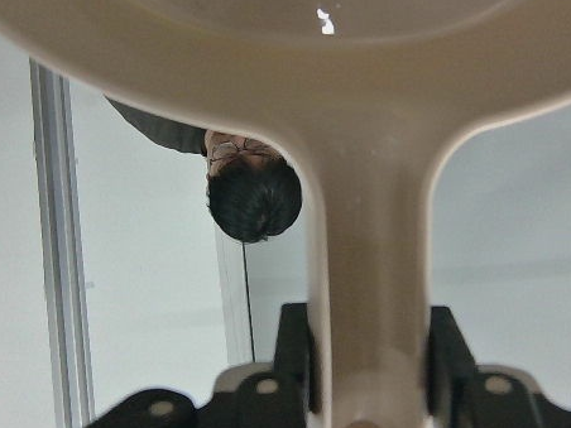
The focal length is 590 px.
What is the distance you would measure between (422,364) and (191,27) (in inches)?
4.67

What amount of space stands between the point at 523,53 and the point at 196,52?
93 millimetres

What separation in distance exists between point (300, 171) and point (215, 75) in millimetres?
40

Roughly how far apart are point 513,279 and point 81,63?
6.138 feet

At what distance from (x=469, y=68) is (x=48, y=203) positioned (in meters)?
0.566

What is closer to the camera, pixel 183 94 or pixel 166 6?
pixel 183 94

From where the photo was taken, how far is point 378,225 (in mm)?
139

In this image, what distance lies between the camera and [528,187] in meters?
1.813

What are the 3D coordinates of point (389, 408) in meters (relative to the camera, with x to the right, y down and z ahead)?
(0.025, 0.046, 0.139)

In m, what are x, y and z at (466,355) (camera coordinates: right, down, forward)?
(0.038, 0.030, 0.124)

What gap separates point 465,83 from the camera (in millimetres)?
157

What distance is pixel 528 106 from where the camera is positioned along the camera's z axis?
0.141m

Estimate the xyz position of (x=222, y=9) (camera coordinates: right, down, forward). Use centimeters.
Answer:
(-1.9, -6.3, 18.1)

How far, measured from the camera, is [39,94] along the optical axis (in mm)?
648

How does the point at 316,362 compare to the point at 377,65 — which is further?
the point at 377,65

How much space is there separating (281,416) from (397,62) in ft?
0.366

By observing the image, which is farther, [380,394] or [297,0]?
[297,0]

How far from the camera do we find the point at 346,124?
5.76 inches

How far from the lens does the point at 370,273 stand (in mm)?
138

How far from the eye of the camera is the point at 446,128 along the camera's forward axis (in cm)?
14.4

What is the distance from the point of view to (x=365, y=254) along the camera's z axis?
13.9 centimetres
